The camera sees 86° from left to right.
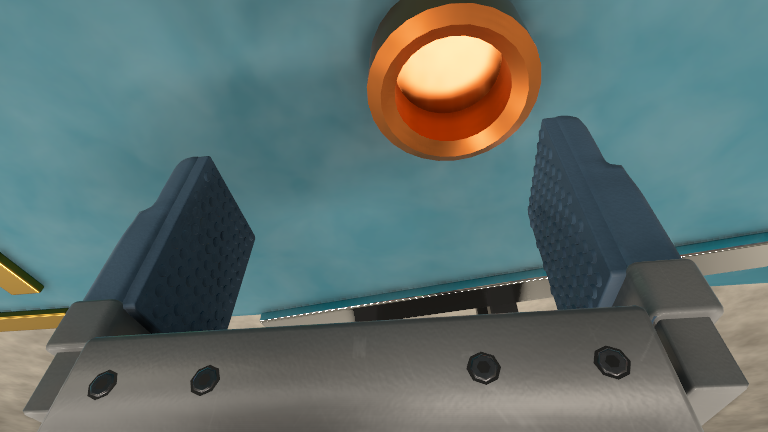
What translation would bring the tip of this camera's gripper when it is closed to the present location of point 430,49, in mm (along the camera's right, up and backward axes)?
(21, 60, -43)

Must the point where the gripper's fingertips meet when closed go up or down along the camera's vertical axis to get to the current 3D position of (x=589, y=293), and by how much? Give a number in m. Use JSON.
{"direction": "down", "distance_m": 0.026}

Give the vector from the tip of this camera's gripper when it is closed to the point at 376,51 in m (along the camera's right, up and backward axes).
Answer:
(-0.001, 0.052, -0.024)

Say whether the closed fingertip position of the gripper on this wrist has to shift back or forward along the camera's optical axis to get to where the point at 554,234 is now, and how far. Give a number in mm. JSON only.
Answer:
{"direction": "back", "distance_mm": 21}

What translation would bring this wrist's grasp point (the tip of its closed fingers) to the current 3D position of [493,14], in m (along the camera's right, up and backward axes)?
(0.039, 0.059, -0.010)

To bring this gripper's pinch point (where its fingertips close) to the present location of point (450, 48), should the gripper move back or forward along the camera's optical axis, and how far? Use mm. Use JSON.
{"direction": "forward", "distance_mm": 42}

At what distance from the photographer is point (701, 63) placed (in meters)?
0.179

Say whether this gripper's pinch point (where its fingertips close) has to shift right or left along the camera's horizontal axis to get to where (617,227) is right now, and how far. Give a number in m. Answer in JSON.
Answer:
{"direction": "right", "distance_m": 0.048}

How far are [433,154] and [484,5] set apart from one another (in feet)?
0.203

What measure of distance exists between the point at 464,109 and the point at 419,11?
6.0cm

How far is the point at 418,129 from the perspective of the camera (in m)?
0.181

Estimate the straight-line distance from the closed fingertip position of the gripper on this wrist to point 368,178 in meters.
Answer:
0.100

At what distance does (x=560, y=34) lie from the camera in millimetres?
171

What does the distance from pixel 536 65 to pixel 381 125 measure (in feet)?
0.209

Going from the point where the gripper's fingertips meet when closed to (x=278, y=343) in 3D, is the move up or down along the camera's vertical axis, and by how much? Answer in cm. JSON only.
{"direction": "down", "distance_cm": 3.0}

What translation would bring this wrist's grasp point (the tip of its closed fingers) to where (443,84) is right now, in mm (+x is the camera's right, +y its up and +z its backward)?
(28, 49, -54)

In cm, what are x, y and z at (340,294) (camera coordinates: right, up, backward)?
(-3.3, -6.0, -31.6)

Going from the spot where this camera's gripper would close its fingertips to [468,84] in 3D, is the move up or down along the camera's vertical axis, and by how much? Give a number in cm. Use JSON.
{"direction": "up", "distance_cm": 4.9}

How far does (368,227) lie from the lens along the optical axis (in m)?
0.260

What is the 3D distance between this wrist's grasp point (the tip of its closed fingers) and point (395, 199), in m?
0.111
